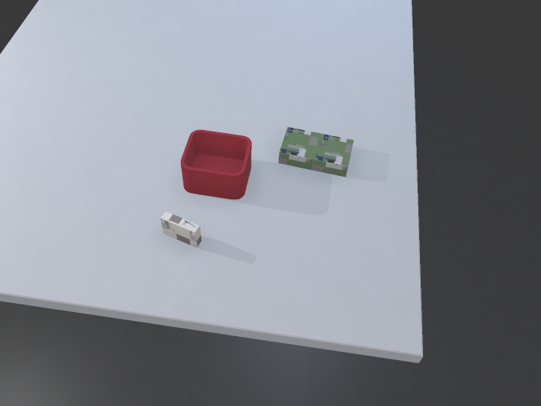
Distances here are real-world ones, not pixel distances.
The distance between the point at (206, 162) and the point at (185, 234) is 0.186 m.
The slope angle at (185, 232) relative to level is 89°.
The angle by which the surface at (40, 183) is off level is 0°.
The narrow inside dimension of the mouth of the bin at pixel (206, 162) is 0.088 m.
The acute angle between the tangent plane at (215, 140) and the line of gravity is 0°.
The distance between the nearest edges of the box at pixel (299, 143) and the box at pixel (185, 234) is 0.226 m.
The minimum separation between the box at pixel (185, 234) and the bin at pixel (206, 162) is 0.083 m.
